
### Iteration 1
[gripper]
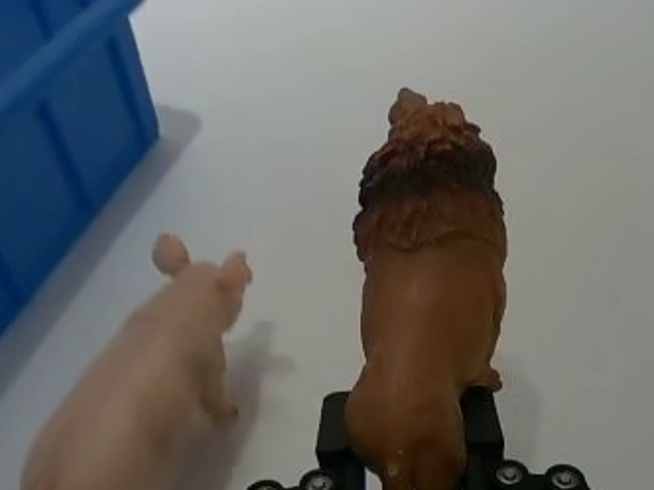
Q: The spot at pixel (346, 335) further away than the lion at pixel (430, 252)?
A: Yes.
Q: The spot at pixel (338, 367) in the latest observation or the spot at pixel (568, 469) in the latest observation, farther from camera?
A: The spot at pixel (338, 367) in the latest observation.
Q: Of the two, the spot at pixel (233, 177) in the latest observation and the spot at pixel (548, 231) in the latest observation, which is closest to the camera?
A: The spot at pixel (548, 231) in the latest observation.

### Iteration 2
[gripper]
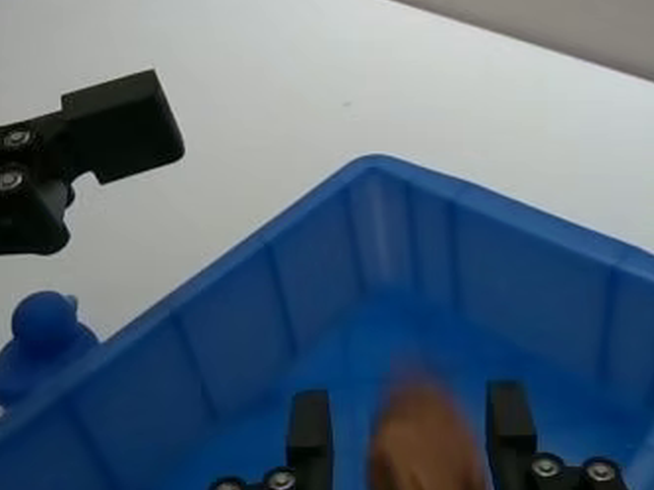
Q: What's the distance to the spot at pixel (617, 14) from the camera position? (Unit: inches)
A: About 19 inches.
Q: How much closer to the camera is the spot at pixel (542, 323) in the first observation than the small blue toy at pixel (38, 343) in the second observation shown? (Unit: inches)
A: 3 inches.
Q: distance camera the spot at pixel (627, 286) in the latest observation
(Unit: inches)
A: About 11 inches.
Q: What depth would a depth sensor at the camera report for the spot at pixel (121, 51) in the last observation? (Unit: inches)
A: About 25 inches.
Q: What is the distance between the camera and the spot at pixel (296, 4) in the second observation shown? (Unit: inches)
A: About 25 inches.
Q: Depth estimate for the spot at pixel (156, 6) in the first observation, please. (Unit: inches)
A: About 18 inches.
